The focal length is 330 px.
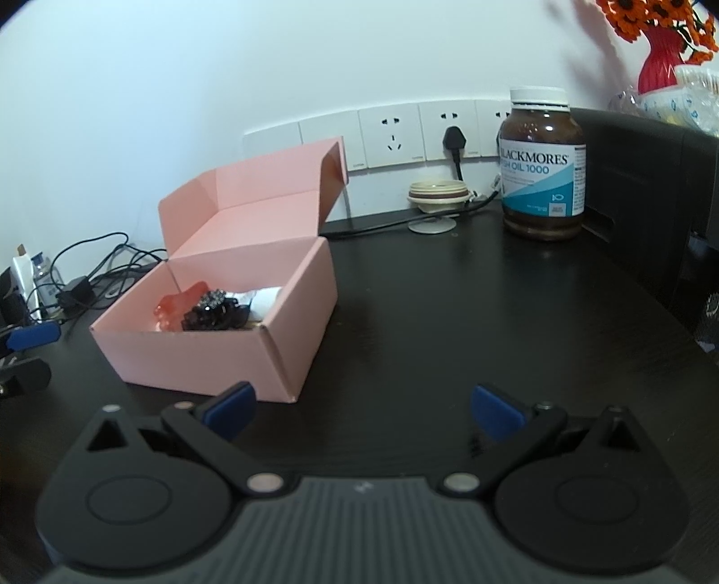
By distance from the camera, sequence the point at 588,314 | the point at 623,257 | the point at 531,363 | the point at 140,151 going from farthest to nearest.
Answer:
the point at 140,151
the point at 623,257
the point at 588,314
the point at 531,363

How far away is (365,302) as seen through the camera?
0.898 feet

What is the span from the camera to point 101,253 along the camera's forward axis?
0.509m

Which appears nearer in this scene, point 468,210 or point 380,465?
point 380,465

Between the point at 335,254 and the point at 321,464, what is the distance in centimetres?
25.5

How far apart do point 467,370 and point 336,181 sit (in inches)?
8.00

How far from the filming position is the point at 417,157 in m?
0.438

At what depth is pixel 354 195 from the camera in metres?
0.469

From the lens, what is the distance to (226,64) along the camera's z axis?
0.365 m

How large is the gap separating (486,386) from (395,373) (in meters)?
0.085

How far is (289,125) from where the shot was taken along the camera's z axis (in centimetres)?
41.6

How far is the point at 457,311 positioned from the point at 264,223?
0.191 metres

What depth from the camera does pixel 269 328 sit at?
0.163 metres

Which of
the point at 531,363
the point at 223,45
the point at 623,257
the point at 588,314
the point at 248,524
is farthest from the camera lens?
the point at 223,45

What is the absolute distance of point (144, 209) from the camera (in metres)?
0.475

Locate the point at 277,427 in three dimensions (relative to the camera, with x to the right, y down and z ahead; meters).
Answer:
(-0.048, 0.069, 0.177)

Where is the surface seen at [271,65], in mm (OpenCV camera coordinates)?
(-128, -347, 372)

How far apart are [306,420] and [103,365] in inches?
9.61

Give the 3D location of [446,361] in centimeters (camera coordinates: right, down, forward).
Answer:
(5.3, 3.3, 20.0)

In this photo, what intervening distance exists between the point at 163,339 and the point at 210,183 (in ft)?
0.822

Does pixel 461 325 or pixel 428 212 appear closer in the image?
pixel 461 325

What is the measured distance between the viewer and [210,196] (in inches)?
13.94

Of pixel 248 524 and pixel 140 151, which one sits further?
pixel 140 151
